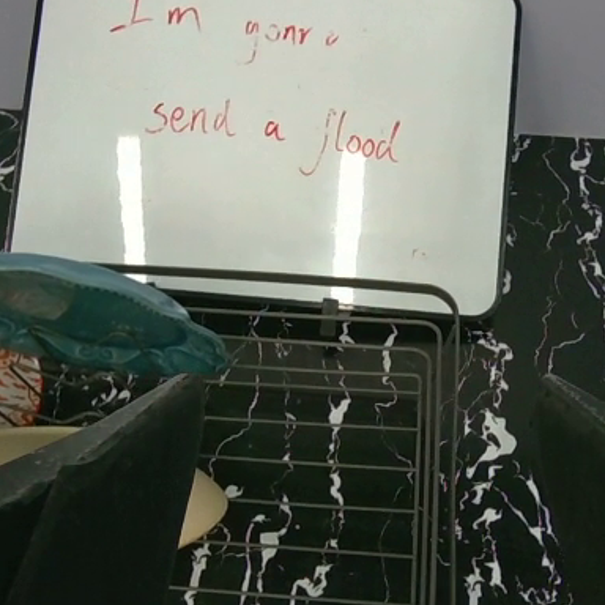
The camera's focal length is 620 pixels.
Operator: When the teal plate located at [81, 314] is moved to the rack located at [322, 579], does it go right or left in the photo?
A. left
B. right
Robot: B
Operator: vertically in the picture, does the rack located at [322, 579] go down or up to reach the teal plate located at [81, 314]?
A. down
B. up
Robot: B
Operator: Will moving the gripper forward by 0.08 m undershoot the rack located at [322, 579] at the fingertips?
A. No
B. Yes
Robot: A
